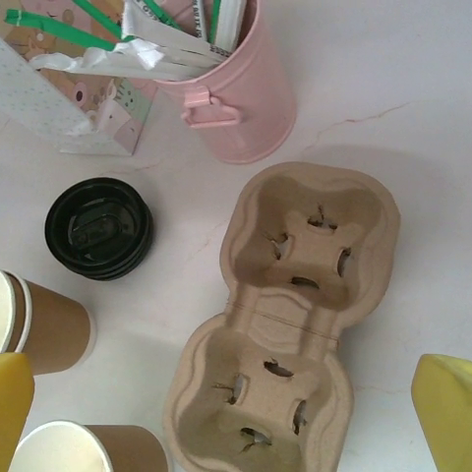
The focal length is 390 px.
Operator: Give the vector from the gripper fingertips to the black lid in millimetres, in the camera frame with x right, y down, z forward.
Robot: (-111, -43, 267)
